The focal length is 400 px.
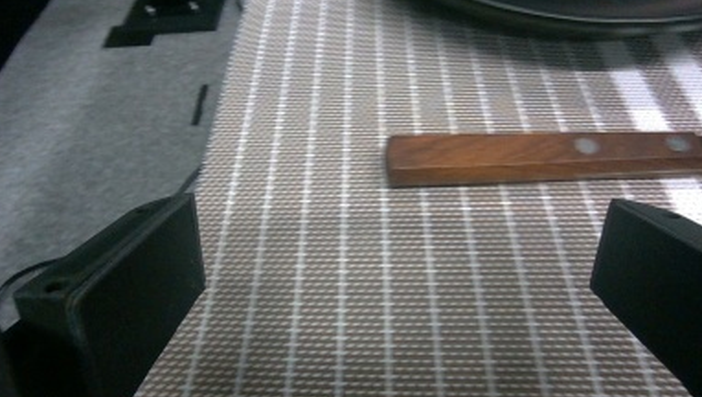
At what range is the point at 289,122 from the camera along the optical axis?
0.506 ft

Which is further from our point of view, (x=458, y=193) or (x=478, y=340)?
(x=458, y=193)

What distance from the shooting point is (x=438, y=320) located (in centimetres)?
11.0

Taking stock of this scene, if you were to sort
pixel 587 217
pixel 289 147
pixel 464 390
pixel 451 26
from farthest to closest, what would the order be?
pixel 451 26
pixel 289 147
pixel 587 217
pixel 464 390

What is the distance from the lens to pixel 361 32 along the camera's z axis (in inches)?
7.04

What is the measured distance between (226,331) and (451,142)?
0.09 meters

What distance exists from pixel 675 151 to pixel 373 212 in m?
0.10

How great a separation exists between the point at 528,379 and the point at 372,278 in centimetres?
4.9

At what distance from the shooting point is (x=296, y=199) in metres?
0.14

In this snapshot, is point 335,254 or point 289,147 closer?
point 335,254

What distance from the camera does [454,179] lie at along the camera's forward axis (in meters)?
0.13

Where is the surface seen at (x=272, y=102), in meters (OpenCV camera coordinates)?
(-0.031, -0.039, 0.161)

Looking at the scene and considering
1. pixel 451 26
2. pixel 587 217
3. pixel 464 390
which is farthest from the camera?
pixel 451 26

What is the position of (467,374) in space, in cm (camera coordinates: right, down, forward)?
(3.0, 4.6, 10.2)

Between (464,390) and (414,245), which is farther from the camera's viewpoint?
(414,245)

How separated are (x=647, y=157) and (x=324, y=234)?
10.3cm

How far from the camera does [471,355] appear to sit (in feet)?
0.34

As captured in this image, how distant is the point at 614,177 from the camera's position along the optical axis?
12.7 cm

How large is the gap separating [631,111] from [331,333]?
132 mm

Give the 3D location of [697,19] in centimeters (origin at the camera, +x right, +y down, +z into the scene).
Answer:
(11.6, -6.0, 13.0)

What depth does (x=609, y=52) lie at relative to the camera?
0.16 meters

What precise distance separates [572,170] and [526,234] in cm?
2.5

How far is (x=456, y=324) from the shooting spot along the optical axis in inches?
4.30
